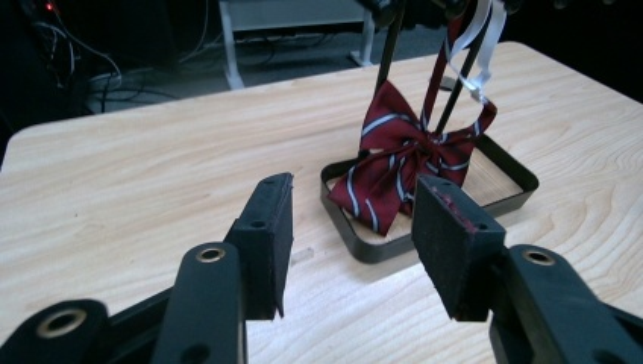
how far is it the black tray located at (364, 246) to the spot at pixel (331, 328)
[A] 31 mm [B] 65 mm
[B] 65 mm
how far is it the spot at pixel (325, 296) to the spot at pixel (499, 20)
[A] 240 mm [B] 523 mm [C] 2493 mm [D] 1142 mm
[A] 240 mm
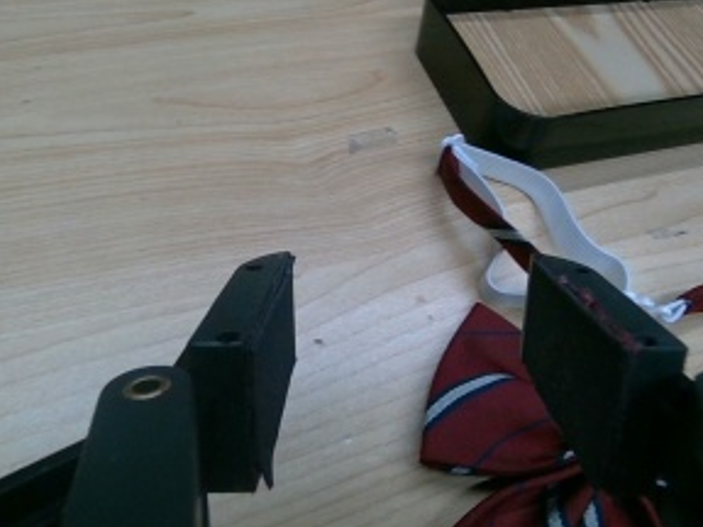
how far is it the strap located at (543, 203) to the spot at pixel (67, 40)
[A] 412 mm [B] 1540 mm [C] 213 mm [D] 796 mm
[C] 213 mm
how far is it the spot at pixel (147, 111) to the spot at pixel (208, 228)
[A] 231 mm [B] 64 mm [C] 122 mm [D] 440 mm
[B] 64 mm
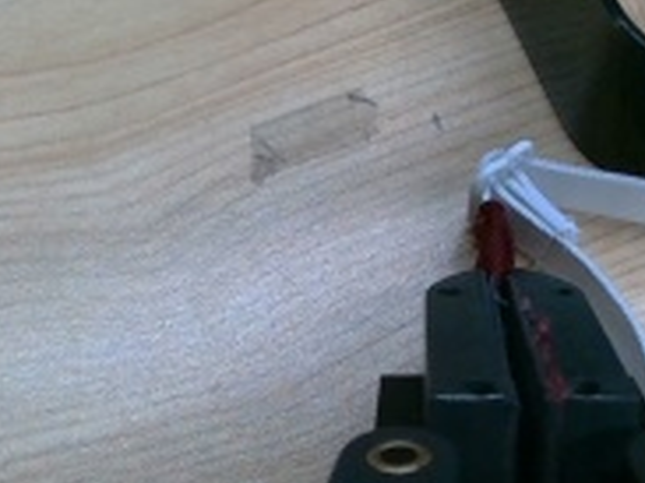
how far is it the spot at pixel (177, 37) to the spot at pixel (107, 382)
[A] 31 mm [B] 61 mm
[B] 61 mm
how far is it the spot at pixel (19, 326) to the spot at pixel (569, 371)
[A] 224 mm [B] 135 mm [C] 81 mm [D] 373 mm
[C] 81 mm
